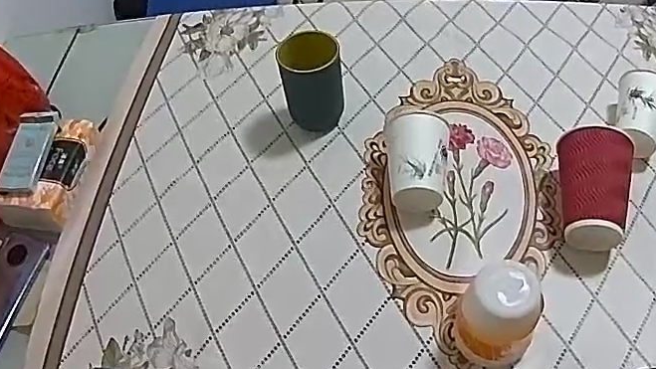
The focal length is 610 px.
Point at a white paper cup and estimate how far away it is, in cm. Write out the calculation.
Position in the image: (416, 134)
Endpoints: (417, 109), (417, 213)
Apparent size = 213 - 109 = 104 px
True size ≈ 11.0 cm
Depth = focal length * true size / apparent size = 610 * 11.0 / 104 = 64.5 cm
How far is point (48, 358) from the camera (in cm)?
56.7
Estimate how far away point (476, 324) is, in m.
0.500
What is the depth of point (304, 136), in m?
0.728
